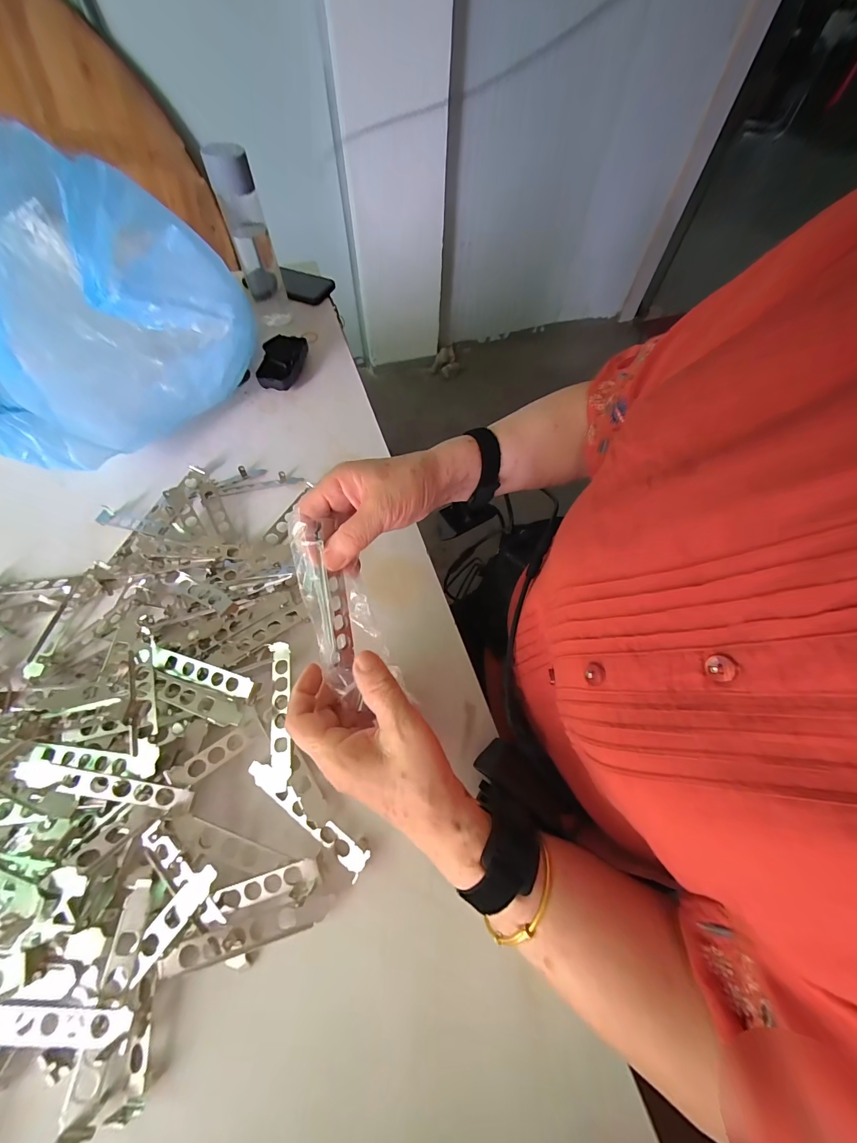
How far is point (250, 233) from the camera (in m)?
0.523
